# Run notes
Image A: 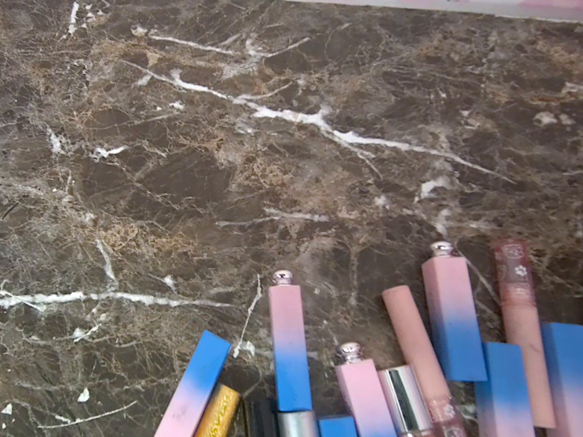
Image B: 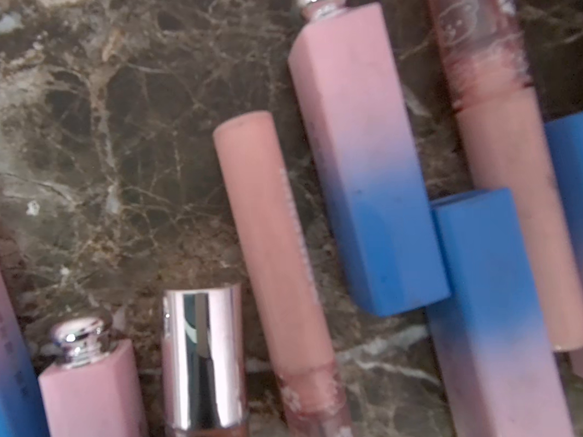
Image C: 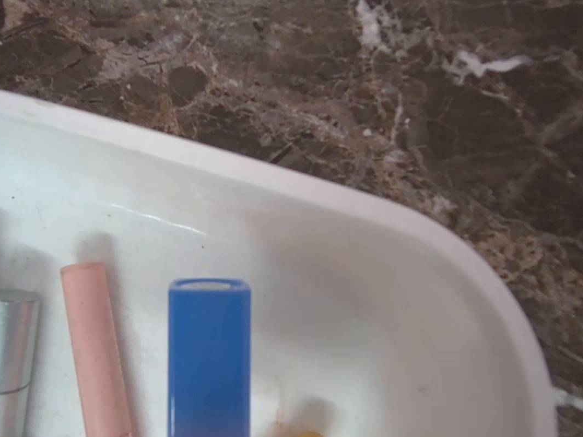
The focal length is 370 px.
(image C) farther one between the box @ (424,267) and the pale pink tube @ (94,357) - the pale pink tube
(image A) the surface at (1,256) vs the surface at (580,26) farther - the surface at (580,26)
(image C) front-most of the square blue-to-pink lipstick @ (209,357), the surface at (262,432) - the square blue-to-pink lipstick @ (209,357)
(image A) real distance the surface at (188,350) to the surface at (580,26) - 41 cm
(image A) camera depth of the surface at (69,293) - 24 cm
